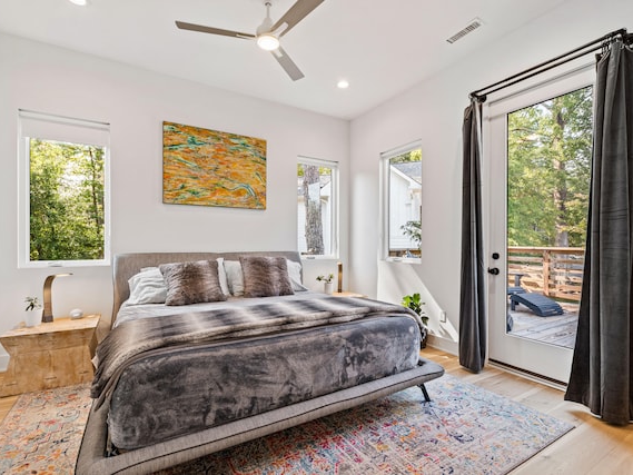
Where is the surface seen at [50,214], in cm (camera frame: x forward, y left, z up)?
(327, 259, 23)

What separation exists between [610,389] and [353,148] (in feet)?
12.8

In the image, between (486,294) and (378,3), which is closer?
(378,3)

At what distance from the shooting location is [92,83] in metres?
3.34

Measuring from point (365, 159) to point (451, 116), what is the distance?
144cm

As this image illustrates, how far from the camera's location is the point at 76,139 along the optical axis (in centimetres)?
333

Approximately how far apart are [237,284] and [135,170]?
1628mm

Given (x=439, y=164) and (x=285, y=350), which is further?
(x=439, y=164)

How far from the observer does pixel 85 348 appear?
2785 millimetres

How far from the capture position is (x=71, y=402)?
244 centimetres

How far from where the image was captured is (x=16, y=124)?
305 centimetres

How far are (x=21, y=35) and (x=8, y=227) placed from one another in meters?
1.73

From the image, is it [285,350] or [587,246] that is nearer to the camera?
[285,350]

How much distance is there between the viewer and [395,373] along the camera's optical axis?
91.5 inches

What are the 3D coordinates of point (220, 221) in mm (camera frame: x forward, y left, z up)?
(4033, 1148, 187)

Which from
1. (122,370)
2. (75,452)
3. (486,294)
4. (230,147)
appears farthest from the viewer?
(230,147)

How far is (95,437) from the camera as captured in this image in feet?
5.08

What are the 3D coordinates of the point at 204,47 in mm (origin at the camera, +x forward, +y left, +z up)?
(3159, 1056, 1787)

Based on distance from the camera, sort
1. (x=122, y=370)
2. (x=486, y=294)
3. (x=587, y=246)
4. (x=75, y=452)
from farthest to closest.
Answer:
(x=486, y=294)
(x=587, y=246)
(x=75, y=452)
(x=122, y=370)

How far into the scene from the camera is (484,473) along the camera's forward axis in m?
1.71

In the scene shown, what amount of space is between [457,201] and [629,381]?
1.93m

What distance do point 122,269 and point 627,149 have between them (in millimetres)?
4138

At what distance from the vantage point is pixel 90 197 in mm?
3437
